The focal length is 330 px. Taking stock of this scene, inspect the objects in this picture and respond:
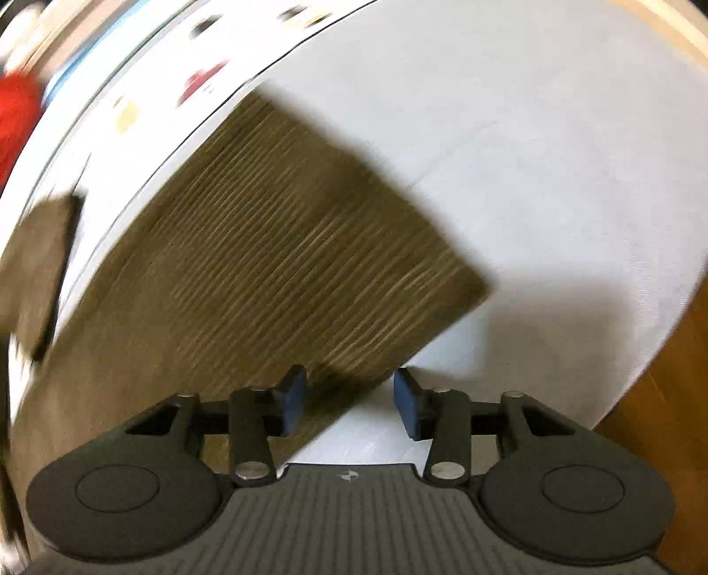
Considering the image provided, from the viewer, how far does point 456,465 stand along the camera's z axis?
2.39 inches

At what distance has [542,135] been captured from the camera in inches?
4.79

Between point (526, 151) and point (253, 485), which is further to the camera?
point (526, 151)

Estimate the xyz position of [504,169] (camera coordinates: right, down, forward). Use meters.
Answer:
(0.066, -0.059, 0.128)

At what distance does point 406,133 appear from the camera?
14.8 cm

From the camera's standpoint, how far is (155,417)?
0.246 ft

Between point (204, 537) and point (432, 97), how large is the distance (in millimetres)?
191

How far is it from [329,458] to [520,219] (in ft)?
0.448

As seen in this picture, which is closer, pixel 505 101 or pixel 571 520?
pixel 571 520

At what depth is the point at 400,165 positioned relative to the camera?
0.485 feet

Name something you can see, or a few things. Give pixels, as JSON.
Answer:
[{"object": "red cloth", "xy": [16, 115]}, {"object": "flat trouser leg", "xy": [275, 266]}]

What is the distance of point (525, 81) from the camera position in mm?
126

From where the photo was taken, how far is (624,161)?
0.342ft

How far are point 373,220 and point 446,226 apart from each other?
0.105 feet

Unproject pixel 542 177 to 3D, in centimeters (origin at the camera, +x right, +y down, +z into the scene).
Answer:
(8.2, -5.5, 12.1)

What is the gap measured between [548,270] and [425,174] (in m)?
0.070

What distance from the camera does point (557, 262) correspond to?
0.383 ft
